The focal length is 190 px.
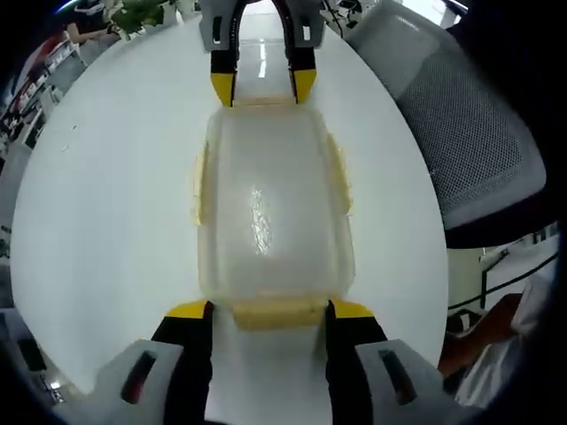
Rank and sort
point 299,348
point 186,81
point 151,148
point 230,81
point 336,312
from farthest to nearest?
point 186,81 > point 151,148 > point 230,81 > point 299,348 > point 336,312

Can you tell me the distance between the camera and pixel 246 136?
16.0 cm

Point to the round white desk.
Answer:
[106, 204]

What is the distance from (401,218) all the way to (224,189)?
0.16 m

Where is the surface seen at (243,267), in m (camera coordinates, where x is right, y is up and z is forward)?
(-0.025, -0.038, 0.129)

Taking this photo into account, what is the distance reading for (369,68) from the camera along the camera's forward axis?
8.58 inches

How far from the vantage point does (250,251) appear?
0.13 meters

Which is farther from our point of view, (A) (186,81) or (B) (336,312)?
(A) (186,81)

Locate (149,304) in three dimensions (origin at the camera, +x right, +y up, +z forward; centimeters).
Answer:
(-10.8, -7.5, 11.6)

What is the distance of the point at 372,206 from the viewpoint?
0.14 metres

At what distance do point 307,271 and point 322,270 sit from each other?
0.01 metres

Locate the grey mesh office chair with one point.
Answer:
(474, 133)

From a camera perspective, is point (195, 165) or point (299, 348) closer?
point (299, 348)

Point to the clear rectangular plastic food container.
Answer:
(270,208)

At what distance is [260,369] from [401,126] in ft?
0.95

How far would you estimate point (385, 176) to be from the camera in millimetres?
154

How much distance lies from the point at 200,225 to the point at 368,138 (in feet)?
0.58

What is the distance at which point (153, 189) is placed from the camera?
145 millimetres

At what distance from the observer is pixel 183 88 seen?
0.612 ft

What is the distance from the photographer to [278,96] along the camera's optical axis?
0.586ft
